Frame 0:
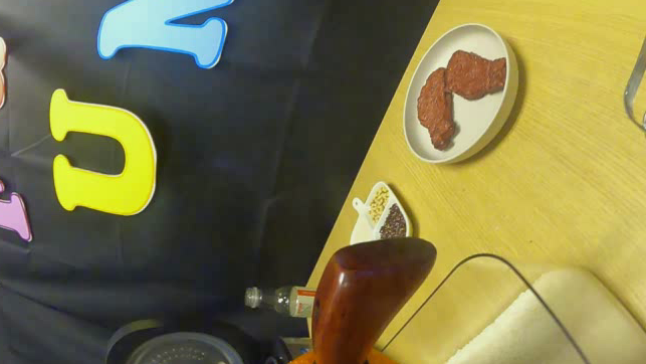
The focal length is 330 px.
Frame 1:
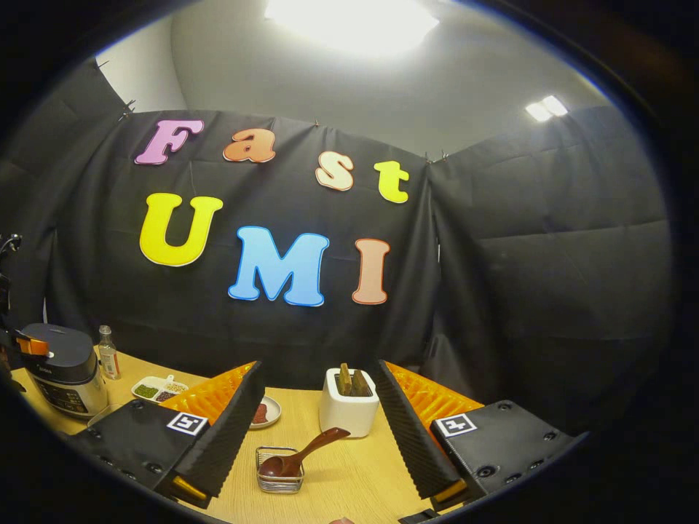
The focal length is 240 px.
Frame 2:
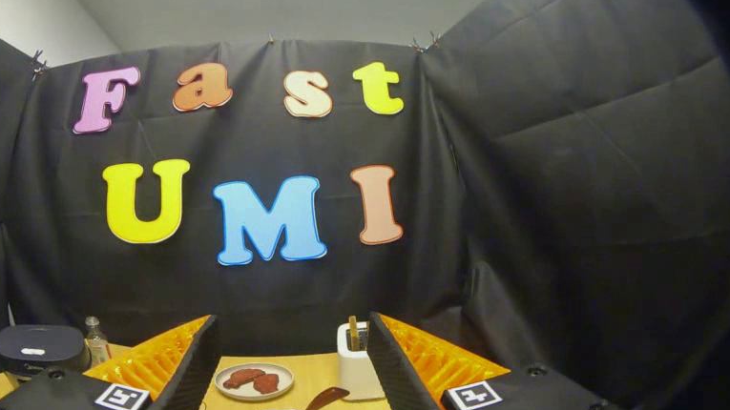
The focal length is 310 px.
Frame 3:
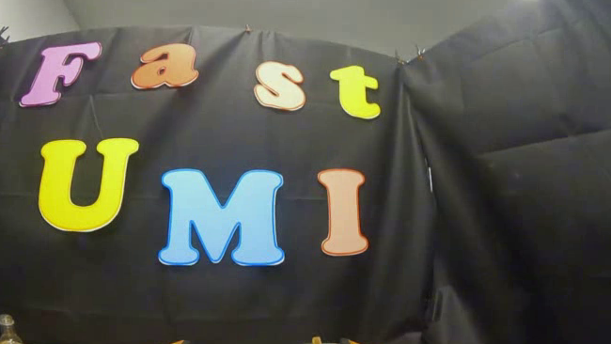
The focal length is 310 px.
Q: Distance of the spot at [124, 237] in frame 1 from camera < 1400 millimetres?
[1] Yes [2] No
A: [1] Yes
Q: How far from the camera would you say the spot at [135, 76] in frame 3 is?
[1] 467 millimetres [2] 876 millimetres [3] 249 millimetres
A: [2] 876 millimetres
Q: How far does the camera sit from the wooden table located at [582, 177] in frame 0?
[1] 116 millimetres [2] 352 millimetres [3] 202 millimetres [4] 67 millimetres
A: [3] 202 millimetres
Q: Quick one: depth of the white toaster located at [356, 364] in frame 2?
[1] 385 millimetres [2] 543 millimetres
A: [2] 543 millimetres
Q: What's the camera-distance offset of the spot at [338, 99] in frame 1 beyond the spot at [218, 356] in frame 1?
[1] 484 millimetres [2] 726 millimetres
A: [2] 726 millimetres
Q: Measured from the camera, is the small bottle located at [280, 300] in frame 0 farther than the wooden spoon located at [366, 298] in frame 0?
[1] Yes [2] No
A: [1] Yes
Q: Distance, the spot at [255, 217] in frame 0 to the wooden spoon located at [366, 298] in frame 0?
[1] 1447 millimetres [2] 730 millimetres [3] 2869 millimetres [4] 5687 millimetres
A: [2] 730 millimetres
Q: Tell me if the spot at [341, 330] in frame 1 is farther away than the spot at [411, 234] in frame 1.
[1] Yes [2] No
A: [2] No
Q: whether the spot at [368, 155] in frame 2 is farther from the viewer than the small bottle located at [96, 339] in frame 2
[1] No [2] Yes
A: [2] Yes
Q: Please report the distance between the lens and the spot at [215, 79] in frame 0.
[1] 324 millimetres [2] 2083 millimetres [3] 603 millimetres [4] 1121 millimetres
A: [3] 603 millimetres
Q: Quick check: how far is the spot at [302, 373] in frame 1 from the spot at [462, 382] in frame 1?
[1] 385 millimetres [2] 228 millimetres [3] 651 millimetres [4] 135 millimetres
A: [3] 651 millimetres
